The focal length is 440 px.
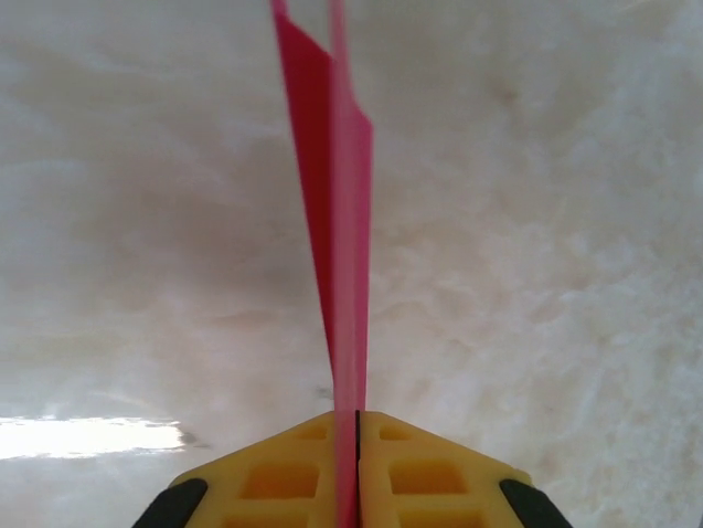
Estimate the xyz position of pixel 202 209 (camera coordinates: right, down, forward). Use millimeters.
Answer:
(-48, -18, 141)

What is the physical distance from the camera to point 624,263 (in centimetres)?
26.5

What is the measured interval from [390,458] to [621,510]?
358 millimetres

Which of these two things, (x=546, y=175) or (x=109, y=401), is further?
(x=546, y=175)

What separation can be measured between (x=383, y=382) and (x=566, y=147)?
5.93 inches

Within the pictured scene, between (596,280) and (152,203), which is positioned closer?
(152,203)

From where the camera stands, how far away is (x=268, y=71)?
0.144 meters

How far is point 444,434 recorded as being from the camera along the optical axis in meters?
0.214

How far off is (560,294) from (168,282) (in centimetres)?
20.1

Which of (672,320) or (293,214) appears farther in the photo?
(672,320)

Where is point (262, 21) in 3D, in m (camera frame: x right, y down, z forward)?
(-0.029, -0.078, 0.140)

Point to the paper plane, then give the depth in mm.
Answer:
[344,221], 168 mm

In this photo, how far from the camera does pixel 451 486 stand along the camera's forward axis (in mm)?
68

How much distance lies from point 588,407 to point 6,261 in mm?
306

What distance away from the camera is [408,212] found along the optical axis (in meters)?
0.181

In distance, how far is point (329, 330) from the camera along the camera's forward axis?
0.580 feet

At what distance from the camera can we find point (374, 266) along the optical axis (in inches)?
6.96

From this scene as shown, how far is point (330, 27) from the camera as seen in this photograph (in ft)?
0.494
